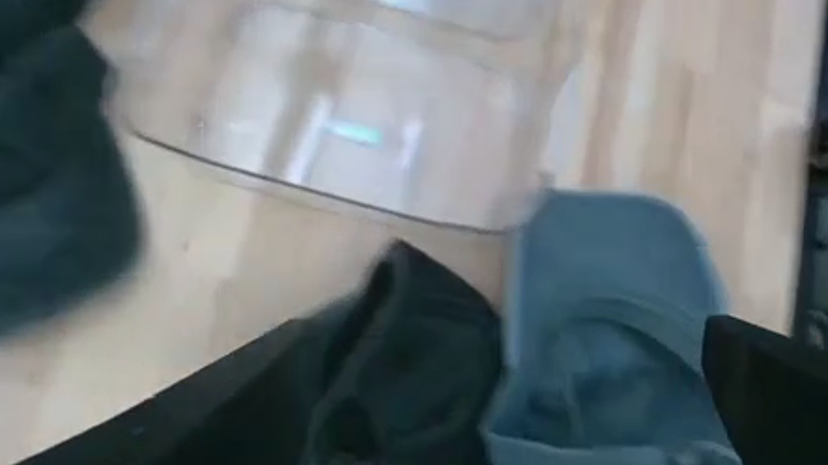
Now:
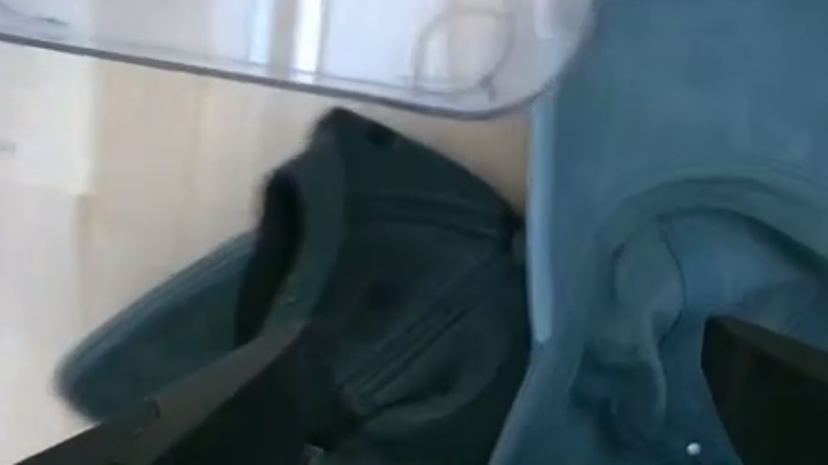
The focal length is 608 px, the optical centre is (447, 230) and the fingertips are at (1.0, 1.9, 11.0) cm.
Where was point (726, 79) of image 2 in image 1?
[609, 242]
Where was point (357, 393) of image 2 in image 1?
[385, 421]
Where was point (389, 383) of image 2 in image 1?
[407, 416]
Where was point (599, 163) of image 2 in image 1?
[546, 285]
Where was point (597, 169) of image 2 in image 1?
[544, 282]
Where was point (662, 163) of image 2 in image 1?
[581, 287]
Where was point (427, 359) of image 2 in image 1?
[432, 400]
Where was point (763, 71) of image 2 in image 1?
[627, 241]
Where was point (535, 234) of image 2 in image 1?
[510, 315]
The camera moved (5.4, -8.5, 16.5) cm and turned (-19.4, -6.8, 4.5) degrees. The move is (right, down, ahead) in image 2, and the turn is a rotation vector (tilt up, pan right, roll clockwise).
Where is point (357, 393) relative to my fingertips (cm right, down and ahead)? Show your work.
Same point in image 1: (385, 421)
Lens distortion: small
With the camera's turn undone = (385, 421) rotated by (19.4, 6.8, -4.5) degrees = (466, 210)
Disparity in y = 210 - 393 = -183 px
Pixels from centre = 210 - 230 = -20 px
Depth = (focal length · move down - pixels from centre · move ahead) / disparity = (608 · (-8.5) - (-20) · 16.5) / (-183) = (-5168 - (-330)) / (-183) = -4838 / (-183) = 26.4 cm
Right of the camera = (x - centre x) · depth / focal length = (357 - 447) · 26.4 / 608 = -3.9 cm
Down from the camera = (y - centre y) · depth / focal length = (393 - 230) · 26.4 / 608 = 7.1 cm
From the fingertips = (right, down, depth) - fingertips = (-3.9, 7.1, 26.4) - (1.0, 1.9, 11.0) = (-4.9, 5.2, 15.4) cm
Would the fingertips close on that exact spot? no
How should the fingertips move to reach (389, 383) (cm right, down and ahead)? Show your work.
Same point in image 1: (407, 416)
Lens distortion: small
With the camera's turn undone = (407, 416) rotated by (19.4, 6.8, -4.5) degrees = (486, 204)
Disparity in y = 204 - 383 = -179 px
Pixels from centre = 204 - 230 = -26 px
Depth = (focal length · move down - pixels from centre · move ahead) / disparity = (608 · (-8.5) - (-26) · 16.5) / (-179) = (-5168 - (-429)) / (-179) = -4739 / (-179) = 26.5 cm
Right of the camera = (x - centre x) · depth / focal length = (389 - 447) · 26.5 / 608 = -2.5 cm
Down from the camera = (y - centre y) · depth / focal length = (383 - 230) · 26.5 / 608 = 6.7 cm
From the fingertips = (right, down, depth) - fingertips = (-2.5, 6.7, 26.5) - (1.0, 1.9, 11.0) = (-3.5, 4.8, 15.5) cm
Would the fingertips close on that exact spot? no
